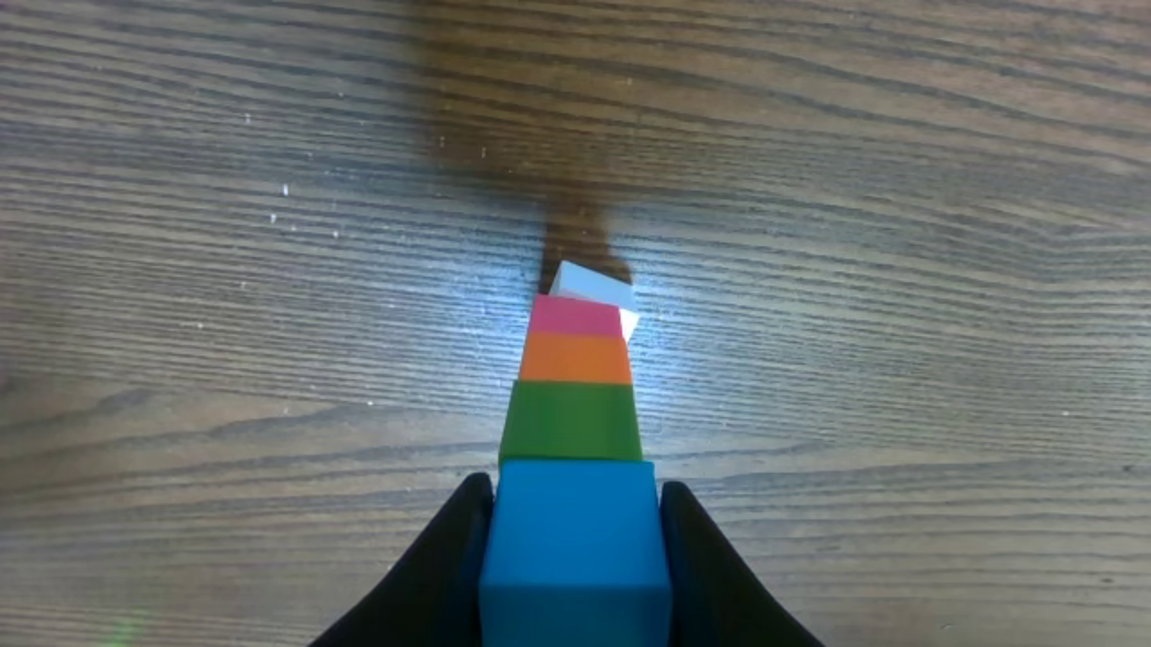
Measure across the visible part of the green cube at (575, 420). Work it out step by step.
Actual size ≈ 2.5 cm
Endpoints: (507, 422), (636, 419)
Apparent size = √((636 - 507)² + (422 - 419)²) = 129 px
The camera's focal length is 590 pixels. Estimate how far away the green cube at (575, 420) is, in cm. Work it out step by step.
Distance from the camera = focal length · actual size / apparent size = 590 · 2.5 / 129 = 11.4 cm
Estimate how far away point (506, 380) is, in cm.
21.7
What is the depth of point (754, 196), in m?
0.19
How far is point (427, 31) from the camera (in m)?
0.17
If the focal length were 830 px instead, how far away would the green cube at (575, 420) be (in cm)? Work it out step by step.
Distance from the camera = focal length · actual size / apparent size = 830 · 2.5 / 129 = 16.1 cm
